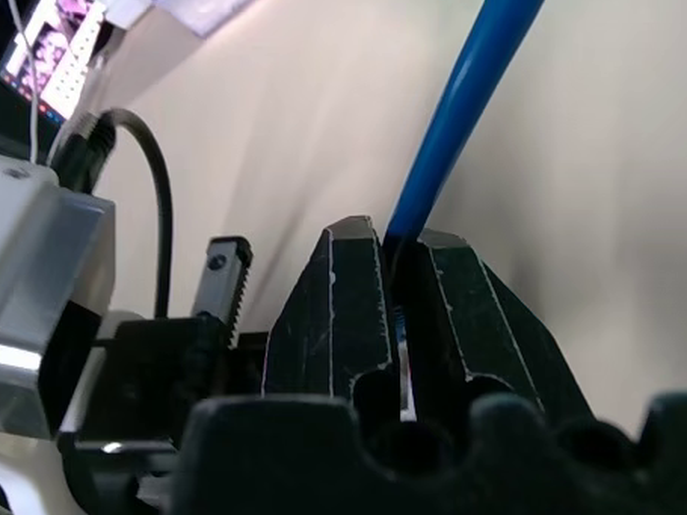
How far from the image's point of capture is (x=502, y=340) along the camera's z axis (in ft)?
0.245

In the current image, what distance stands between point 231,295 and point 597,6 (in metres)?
0.137

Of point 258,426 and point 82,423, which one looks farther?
point 82,423

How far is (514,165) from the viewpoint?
0.182 metres

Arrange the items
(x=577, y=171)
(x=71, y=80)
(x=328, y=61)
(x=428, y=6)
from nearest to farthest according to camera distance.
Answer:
(x=577, y=171), (x=428, y=6), (x=328, y=61), (x=71, y=80)

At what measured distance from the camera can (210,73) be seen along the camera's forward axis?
0.413 meters

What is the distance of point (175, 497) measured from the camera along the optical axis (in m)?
0.054

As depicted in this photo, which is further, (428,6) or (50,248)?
(428,6)

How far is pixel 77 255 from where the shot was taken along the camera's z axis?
0.358 ft

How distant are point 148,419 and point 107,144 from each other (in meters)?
0.075

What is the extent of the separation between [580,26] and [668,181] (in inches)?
2.44

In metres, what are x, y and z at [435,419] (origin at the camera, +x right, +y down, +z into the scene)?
(0.012, 0.020, 0.076)

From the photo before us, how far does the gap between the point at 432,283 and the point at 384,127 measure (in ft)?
0.540

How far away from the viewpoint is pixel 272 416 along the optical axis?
0.061 meters

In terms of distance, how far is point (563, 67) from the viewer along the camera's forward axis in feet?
0.582

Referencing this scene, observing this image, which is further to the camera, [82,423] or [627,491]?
[82,423]

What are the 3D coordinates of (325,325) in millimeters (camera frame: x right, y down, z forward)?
(-2, 8, 75)

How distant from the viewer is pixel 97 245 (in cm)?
11.6

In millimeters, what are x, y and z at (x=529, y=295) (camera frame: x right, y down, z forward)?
(51, 10, 164)

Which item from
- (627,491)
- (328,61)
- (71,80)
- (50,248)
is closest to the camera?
(627,491)

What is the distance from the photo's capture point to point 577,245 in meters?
0.158

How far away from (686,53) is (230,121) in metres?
0.268

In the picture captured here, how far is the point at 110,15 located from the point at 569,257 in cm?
55.5
